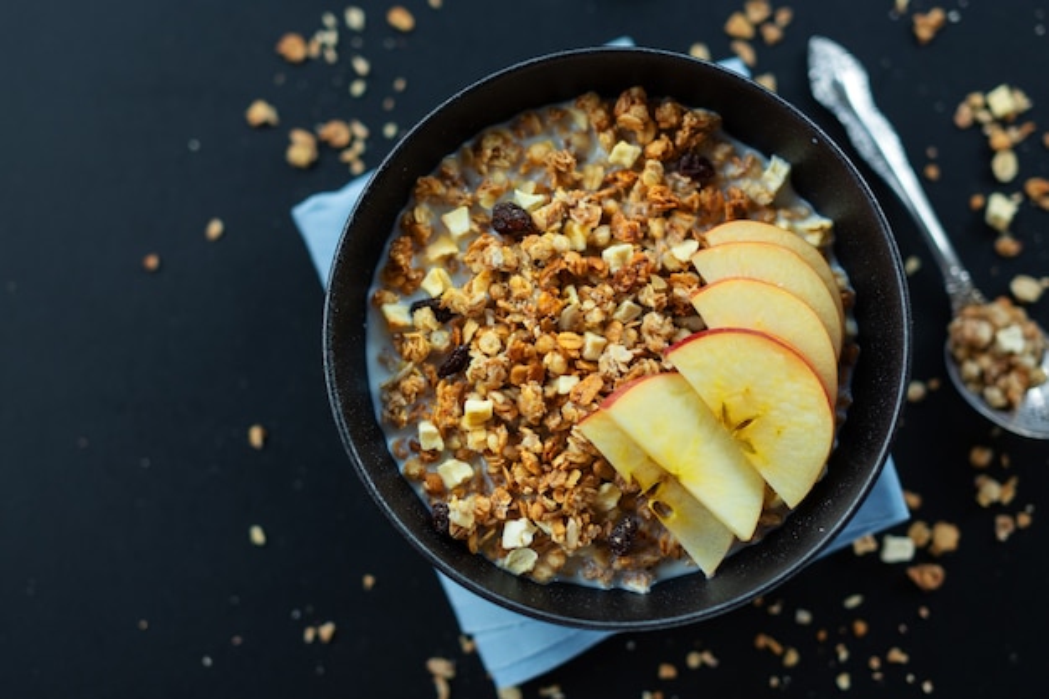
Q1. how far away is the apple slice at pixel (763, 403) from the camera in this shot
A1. Looking through the camera, the apple slice at pixel (763, 403) is about 16.0 inches away.

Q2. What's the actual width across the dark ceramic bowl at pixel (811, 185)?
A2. The estimated width of the dark ceramic bowl at pixel (811, 185) is 6.2 inches.

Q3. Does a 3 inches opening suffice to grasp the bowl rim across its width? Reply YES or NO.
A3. NO

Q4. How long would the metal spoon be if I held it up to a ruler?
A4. Tip to tip, the metal spoon measures about 5.5 inches.

